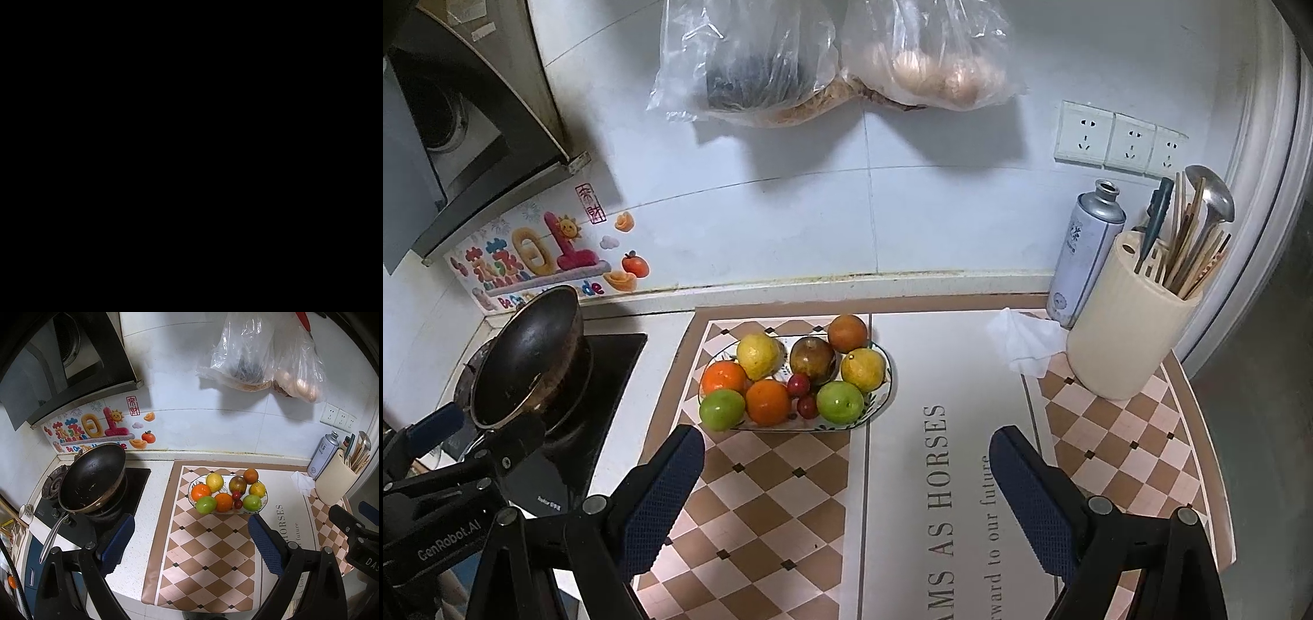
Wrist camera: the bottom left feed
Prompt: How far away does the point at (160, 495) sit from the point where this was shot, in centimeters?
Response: 50.9 cm

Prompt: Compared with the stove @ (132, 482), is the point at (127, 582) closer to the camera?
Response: yes

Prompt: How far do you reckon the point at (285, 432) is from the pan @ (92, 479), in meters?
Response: 0.788 m

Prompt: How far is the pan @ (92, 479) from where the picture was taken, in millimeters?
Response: 492 mm

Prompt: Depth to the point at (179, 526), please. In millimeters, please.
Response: 427 mm

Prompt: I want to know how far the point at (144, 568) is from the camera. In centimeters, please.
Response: 33.8 cm

